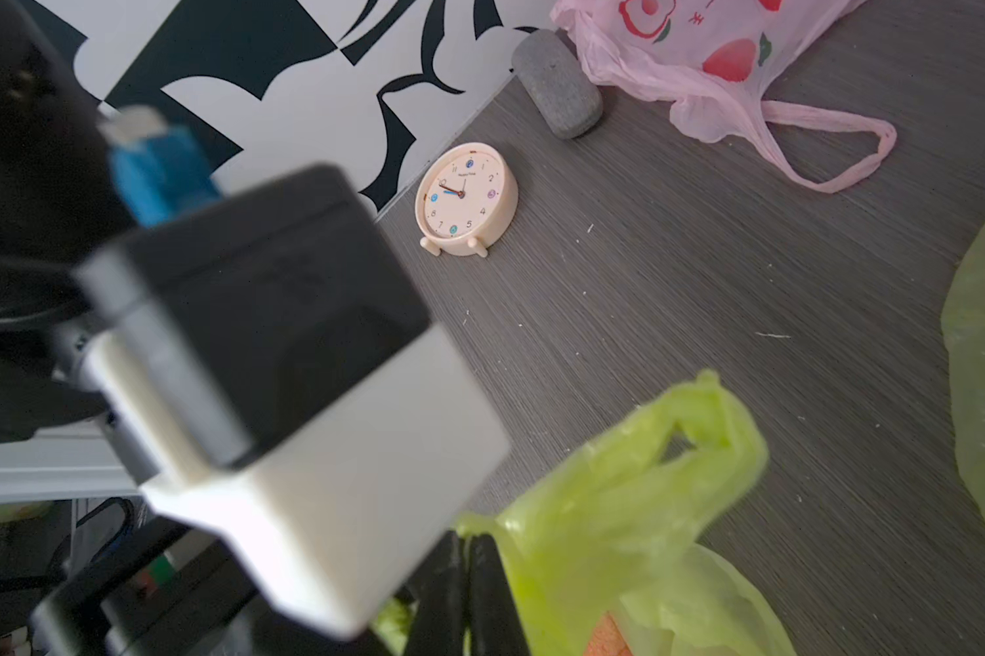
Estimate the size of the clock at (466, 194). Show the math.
Actual size ≈ 13.1 cm
Opposite edges: (464, 255), (468, 143)
Apparent size = √((468 - 464)² + (255 - 143)²) = 112 px
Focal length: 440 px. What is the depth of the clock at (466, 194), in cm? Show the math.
Depth = focal length · actual size / apparent size = 440 · 13.1 / 112 = 51.5 cm
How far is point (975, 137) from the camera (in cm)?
32.2
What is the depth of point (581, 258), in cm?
45.1
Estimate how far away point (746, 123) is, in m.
0.383
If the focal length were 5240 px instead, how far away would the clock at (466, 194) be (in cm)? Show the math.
Depth = focal length · actual size / apparent size = 5240 · 13.1 / 112 = 612.9 cm
